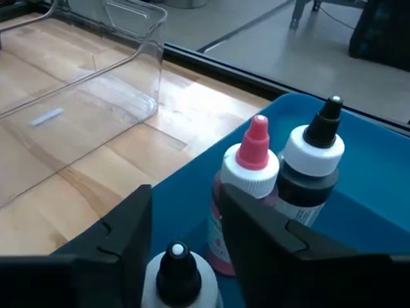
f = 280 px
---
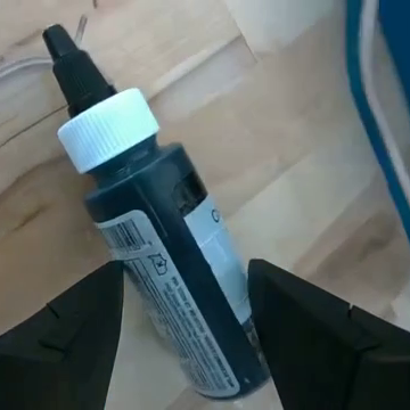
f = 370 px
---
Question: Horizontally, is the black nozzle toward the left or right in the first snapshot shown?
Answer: right

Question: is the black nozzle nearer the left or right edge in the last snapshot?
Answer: left

